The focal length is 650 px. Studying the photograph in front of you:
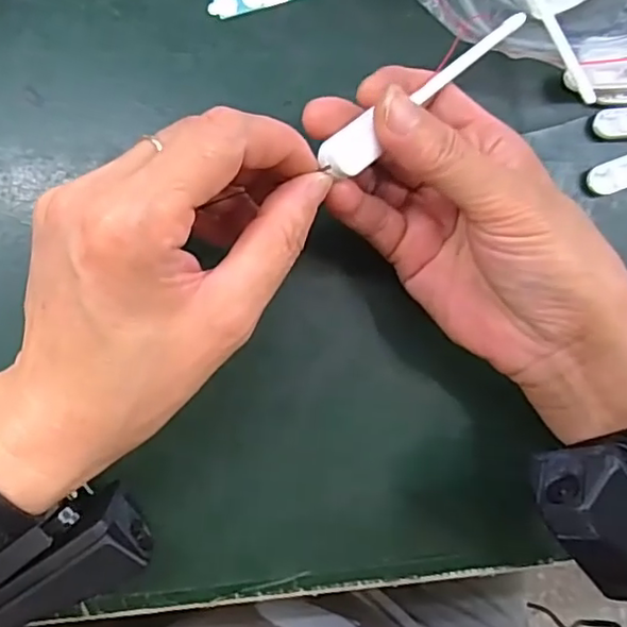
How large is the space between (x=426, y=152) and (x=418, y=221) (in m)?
0.049

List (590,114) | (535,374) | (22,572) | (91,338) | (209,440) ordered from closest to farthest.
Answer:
1. (91,338)
2. (22,572)
3. (535,374)
4. (209,440)
5. (590,114)

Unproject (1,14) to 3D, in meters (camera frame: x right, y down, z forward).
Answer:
(-0.139, -0.133, 0.271)

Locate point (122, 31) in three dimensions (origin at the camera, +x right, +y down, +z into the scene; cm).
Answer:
(-8.6, -12.8, 28.2)

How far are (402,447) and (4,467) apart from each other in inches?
6.72

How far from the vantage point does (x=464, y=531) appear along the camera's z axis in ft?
1.012

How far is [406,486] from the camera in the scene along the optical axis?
30.4 cm

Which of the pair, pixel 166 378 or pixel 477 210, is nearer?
pixel 166 378

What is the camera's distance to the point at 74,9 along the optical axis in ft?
0.913

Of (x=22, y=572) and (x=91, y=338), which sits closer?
(x=91, y=338)

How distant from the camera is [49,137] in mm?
274

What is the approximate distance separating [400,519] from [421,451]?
32 millimetres

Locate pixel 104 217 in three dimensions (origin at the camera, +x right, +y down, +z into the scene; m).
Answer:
(-0.057, -0.026, 0.174)

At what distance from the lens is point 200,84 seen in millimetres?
289

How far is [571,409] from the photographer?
265 mm

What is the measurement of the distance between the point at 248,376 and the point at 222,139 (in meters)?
0.132

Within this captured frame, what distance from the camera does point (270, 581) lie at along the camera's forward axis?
0.289 m

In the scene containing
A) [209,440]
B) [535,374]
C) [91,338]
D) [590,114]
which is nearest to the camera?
[91,338]

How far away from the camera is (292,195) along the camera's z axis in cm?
21.4

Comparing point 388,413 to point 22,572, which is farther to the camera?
point 388,413

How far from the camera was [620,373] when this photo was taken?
247mm

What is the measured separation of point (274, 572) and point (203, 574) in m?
0.031

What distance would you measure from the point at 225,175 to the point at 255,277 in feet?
0.118
